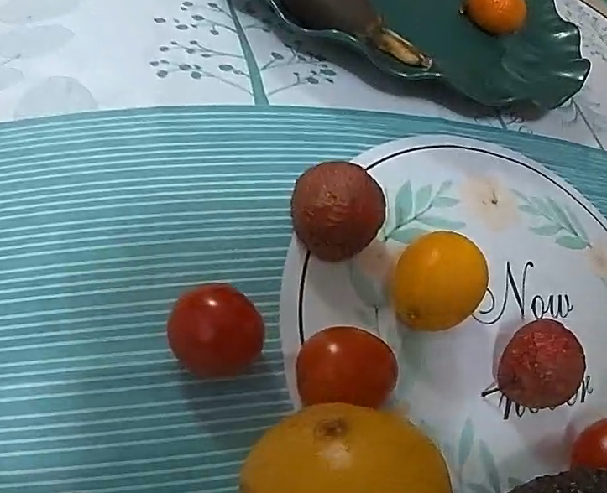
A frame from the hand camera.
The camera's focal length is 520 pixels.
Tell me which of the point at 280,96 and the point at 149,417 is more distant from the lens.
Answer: The point at 280,96 is deeper.
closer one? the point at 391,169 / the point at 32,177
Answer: I'd say the point at 32,177.
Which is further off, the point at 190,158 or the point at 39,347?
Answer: It would be the point at 190,158.
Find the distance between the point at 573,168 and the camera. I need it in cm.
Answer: Approximately 25.6cm.
